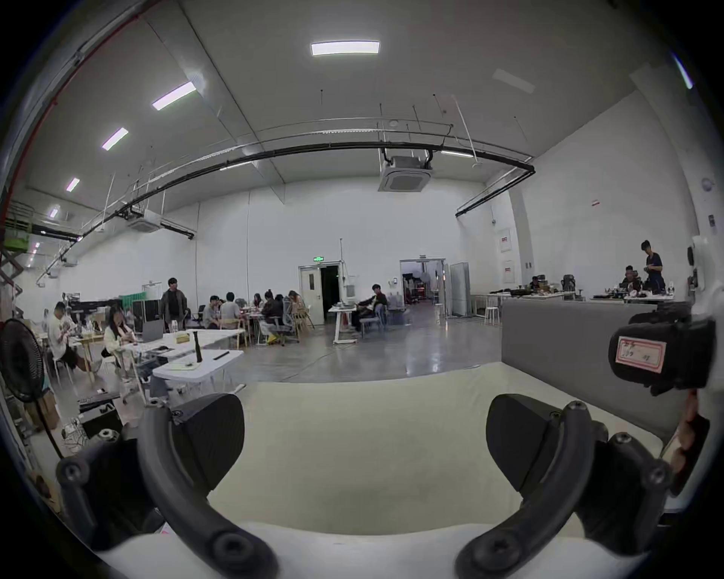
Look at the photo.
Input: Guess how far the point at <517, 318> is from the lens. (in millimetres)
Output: 1271 mm
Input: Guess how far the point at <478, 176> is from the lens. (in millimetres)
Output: 6991 mm
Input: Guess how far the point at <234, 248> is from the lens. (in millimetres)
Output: 7051 mm
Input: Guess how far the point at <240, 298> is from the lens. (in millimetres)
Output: 6942 mm
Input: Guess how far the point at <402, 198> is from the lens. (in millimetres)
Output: 7414 mm
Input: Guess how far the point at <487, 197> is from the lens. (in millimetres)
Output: 5607 mm
